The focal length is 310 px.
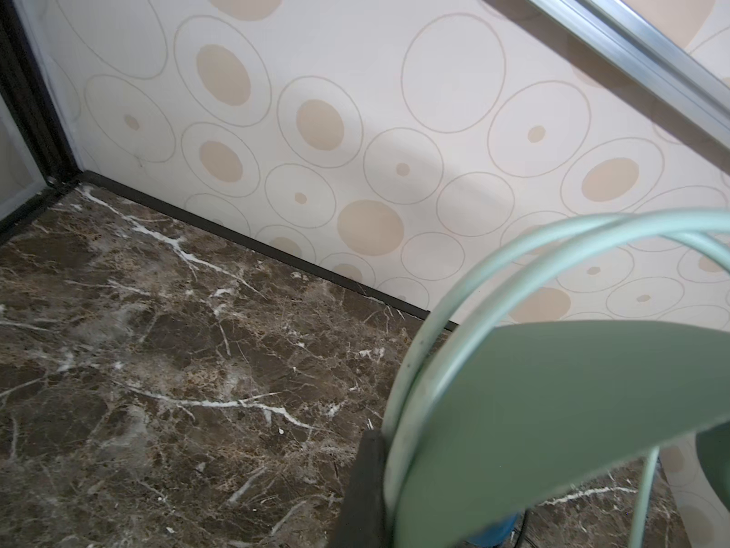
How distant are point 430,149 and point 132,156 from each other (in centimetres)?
41.4

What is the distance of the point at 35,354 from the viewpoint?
341 millimetres

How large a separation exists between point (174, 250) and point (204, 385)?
0.187m

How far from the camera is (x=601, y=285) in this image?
0.467 meters

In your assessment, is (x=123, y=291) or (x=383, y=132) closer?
(x=383, y=132)

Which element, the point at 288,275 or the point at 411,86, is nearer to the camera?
the point at 411,86

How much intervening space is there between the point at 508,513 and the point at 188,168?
1.708ft

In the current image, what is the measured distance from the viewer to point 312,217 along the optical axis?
0.481 m

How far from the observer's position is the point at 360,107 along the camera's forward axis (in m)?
0.349

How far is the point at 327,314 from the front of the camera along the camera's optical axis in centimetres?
48.1

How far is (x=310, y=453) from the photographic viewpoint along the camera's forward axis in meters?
0.376

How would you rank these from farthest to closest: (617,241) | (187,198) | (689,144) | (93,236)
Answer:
(187,198) > (93,236) > (689,144) > (617,241)

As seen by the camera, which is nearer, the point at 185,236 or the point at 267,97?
the point at 267,97

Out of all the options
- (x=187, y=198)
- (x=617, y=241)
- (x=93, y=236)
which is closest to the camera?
(x=617, y=241)

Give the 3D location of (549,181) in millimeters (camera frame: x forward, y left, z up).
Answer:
(363, -231, 108)

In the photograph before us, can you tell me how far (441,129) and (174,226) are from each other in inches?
15.47

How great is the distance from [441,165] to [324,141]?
0.150 metres

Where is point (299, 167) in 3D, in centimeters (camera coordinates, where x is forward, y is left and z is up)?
(42.2, 8.6, 13.4)

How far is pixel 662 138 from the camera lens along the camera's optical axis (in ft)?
0.986

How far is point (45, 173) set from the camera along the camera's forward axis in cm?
46.7

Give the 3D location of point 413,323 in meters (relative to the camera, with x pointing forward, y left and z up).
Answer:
(0.531, -0.086, -0.081)

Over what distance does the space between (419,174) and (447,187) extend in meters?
0.041

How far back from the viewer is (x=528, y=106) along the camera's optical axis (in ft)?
1.013
